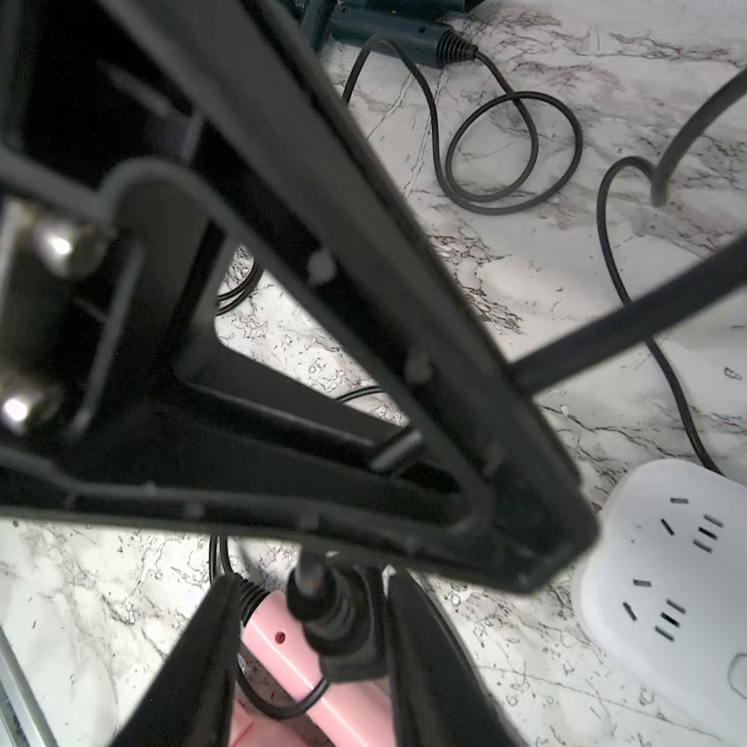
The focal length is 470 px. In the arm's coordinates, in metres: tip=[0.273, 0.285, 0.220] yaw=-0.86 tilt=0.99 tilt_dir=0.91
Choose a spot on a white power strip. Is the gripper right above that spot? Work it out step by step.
White power strip: pixel (721, 593)
Where the gripper would land: (316, 606)
Offset right in the image ~ 0.140 m
Offset up in the image ~ 0.006 m
Image right, in the arm's axes = (cos(yaw), sin(yaw)) = (cos(-0.86), sin(-0.86)) = (0.652, -0.758)
Image up, in the arm's axes = (-sin(yaw), cos(yaw)) = (0.758, 0.652)
Move = offset right * image right + offset up * image up = 0.140 * (0.652, -0.758) + 0.006 * (0.758, 0.652) = (0.096, -0.102) m
Goal = tip + move = (0.273, 0.285) + (0.096, -0.102) = (0.369, 0.183) m
Length of the move = sqrt(0.096**2 + (-0.102)**2) = 0.140 m
Lined up (within 0.02 m)? 0.140 >= 0.02, so no
